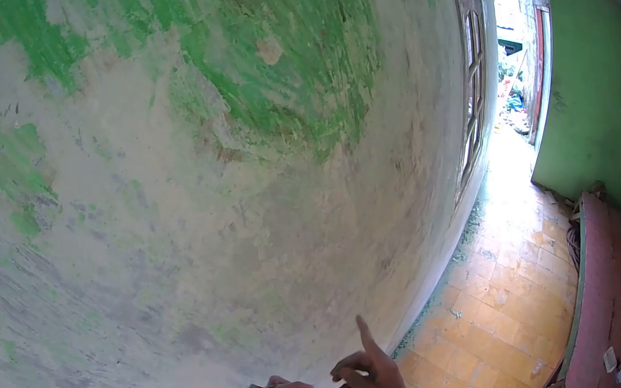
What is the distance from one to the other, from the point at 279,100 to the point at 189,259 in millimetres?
165

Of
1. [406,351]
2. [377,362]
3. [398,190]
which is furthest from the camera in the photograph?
[406,351]

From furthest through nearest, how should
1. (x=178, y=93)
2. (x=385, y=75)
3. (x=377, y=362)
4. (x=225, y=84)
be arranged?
(x=385, y=75) → (x=377, y=362) → (x=225, y=84) → (x=178, y=93)

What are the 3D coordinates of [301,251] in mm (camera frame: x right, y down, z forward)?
(-11, 71, 334)

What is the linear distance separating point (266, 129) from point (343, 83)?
0.125m

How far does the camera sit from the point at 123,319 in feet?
0.554

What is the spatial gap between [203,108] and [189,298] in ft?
0.562

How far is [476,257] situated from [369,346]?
2072mm

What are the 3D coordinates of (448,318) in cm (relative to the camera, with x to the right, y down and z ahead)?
(101.5, 84.2, 160.1)

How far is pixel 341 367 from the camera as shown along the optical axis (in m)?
0.315

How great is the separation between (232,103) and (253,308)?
233mm

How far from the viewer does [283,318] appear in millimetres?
357

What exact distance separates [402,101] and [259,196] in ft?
1.038

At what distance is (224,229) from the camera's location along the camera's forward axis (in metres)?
0.233

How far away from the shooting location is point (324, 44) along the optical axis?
0.849ft

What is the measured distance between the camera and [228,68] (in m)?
0.189

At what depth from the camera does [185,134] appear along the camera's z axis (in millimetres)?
180

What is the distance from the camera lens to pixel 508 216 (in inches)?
79.27

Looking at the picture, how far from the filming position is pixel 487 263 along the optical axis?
1811mm

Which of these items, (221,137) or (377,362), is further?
(377,362)

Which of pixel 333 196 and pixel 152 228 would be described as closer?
pixel 152 228

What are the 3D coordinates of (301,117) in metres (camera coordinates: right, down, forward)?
(-0.008, -0.077, 0.266)

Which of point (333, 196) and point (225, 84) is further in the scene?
point (333, 196)
